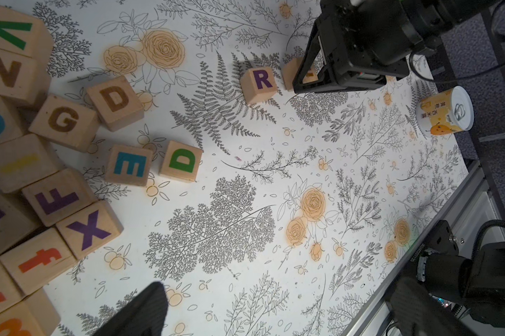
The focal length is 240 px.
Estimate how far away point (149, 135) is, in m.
0.23
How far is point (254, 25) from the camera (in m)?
0.30
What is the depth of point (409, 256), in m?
0.39
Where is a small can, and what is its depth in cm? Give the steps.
Location: (445, 113)
Edge pixels: (438, 93), (451, 133)
Apparent size = sqrt((451 - 438)**2 + (133 - 93)**2) = 42 px
Actual size ~ 7.0 cm
Depth = focal length * actual size / apparent size = 240 * 7.0 / 42 = 40.0 cm
